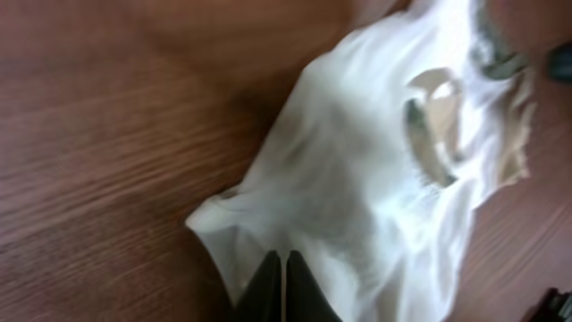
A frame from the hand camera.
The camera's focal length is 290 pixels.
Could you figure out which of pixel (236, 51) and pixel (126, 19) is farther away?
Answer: pixel (236, 51)
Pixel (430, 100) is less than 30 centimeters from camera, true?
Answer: yes
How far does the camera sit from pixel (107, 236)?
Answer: 11.8 centimeters
